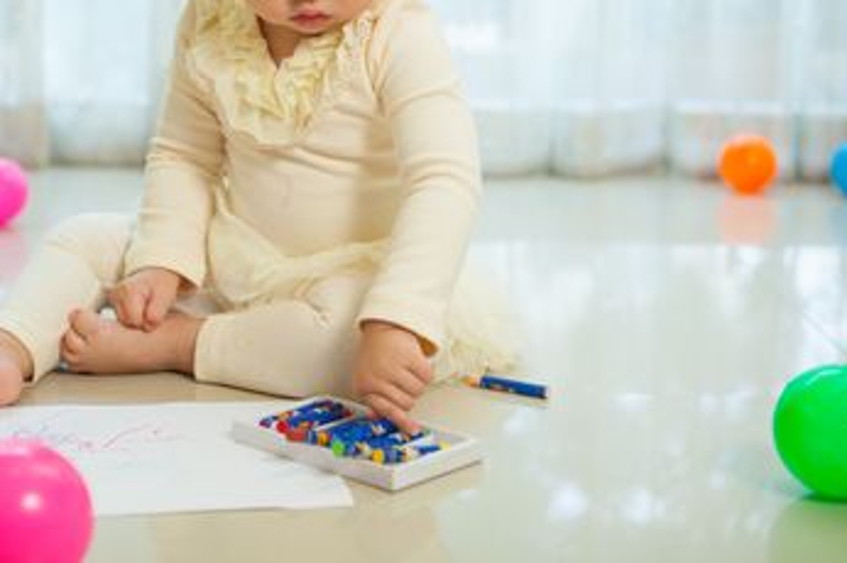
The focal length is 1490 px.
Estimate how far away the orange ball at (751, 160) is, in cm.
231.4
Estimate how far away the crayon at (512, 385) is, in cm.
123.4
